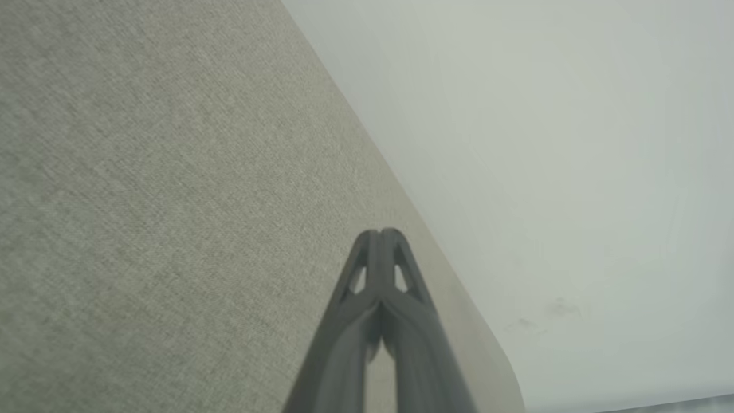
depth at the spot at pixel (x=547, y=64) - 570 mm
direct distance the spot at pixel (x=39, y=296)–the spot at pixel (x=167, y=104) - 111 mm
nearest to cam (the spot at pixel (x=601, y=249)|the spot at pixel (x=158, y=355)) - the spot at pixel (x=158, y=355)
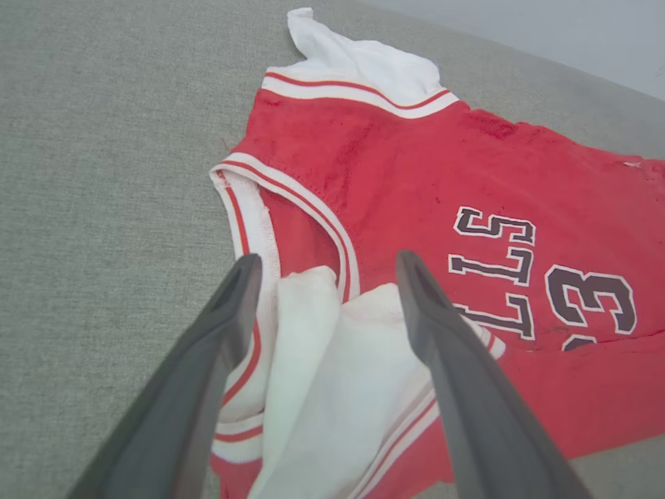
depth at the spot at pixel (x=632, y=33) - 569 mm
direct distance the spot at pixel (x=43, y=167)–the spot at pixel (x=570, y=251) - 355 mm
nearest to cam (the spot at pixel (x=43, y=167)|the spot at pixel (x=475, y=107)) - the spot at pixel (x=43, y=167)
